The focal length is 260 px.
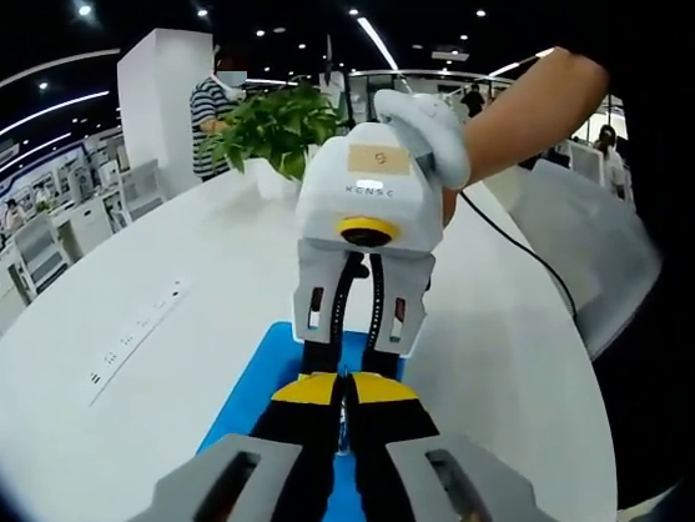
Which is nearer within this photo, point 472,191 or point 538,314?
point 538,314

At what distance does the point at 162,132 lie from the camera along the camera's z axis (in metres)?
2.145

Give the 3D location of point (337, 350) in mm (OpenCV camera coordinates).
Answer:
(-6, 55, 156)

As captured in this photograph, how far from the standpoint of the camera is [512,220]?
1.672 feet

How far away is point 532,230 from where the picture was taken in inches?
17.44

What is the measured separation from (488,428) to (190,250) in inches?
22.98

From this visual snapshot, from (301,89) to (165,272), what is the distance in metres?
0.585

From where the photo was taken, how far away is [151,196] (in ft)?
6.411

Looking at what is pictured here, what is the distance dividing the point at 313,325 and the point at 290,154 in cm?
56.7

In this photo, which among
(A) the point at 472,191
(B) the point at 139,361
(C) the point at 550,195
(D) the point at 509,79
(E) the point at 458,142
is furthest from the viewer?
(D) the point at 509,79

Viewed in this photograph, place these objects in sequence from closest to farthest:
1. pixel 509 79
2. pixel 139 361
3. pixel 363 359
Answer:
pixel 363 359, pixel 139 361, pixel 509 79

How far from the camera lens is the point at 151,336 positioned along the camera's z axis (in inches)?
11.02

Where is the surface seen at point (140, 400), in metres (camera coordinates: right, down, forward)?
(-0.229, 0.158, 0.194)

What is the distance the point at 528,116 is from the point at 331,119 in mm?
564

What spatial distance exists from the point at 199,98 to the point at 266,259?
136.6cm

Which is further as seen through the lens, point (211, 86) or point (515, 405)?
point (211, 86)

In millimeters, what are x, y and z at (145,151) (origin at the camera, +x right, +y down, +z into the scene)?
(-2446, -1310, 2289)

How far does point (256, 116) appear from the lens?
569 mm

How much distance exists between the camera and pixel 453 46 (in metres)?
3.596

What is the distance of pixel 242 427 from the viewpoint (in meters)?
0.169

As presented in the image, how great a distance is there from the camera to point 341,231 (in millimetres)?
111

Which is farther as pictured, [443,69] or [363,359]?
[443,69]

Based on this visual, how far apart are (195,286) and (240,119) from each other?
0.467 m
